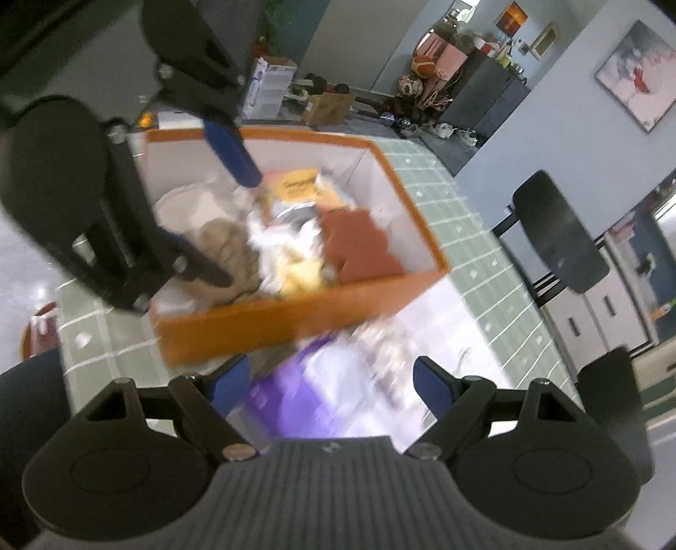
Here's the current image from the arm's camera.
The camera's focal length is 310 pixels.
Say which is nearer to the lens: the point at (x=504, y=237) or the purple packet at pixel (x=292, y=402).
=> purple packet at pixel (x=292, y=402)
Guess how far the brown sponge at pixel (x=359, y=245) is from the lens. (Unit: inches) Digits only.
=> 13.9
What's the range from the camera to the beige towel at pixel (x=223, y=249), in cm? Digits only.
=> 28.7
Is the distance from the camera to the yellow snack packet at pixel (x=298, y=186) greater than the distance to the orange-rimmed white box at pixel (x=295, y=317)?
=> Yes.
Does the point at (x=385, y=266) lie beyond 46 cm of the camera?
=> No.
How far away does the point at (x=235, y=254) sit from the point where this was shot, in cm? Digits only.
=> 29.0
